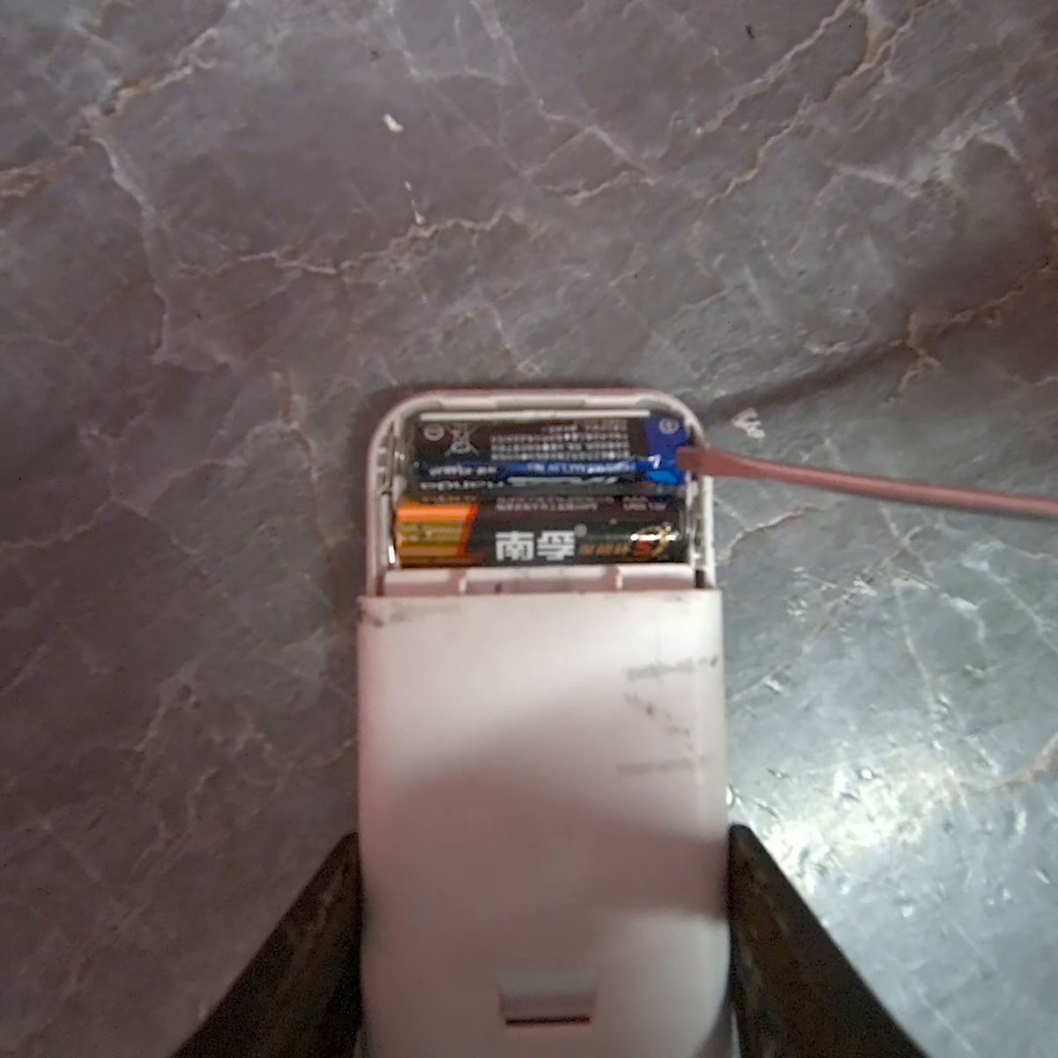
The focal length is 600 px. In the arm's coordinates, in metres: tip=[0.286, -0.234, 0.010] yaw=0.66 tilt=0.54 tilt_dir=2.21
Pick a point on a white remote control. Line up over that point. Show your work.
White remote control: pixel (541, 733)
Going straight down, the gripper lands at: (537, 869)
Offset right in the image ≈ 0.000 m
Offset up in the image ≈ 0.023 m
Image right, in the arm's axes = (cos(yaw), sin(yaw)) = (cos(0.66), sin(0.66)) = (0.790, 0.613)
Image up, in the arm's axes = (-sin(yaw), cos(yaw)) = (-0.613, 0.790)
Move = offset right × image right + offset up × image up = 0.000 × (0.790, 0.613) + 0.023 × (-0.613, 0.790) = (-0.014, 0.018) m
New position = tip + move = (0.286, -0.234) + (-0.014, 0.018) = (0.272, -0.216) m
Length of the move = √((-0.014)² + 0.018²) = 0.023 m
Lined up to begin with (within 0.02 m)? 0.023 ≥ 0.02, so no
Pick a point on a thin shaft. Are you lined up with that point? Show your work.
Thin shaft: pixel (987, 499)
Going straight down, the gripper lands at: (537, 869)
Offset right in the image ≈ 0.079 m
Offset up in the image ≈ 0.056 m
Image right, in the arm's axes = (cos(yaw), sin(yaw)) = (cos(0.66), sin(0.66)) = (0.790, 0.613)
Image up, in the arm's axes = (-sin(yaw), cos(yaw)) = (-0.613, 0.790)
Move = offset right × image right + offset up × image up = 0.079 × (0.790, 0.613) + 0.056 × (-0.613, 0.790) = (0.028, 0.093) m
New position = tip + move = (0.286, -0.234) + (0.028, 0.093) = (0.314, -0.141) m
Length of the move = √(0.028² + 0.093²) = 0.097 m
Lined up (within 0.02 m)? 0.097 ≥ 0.02, so no
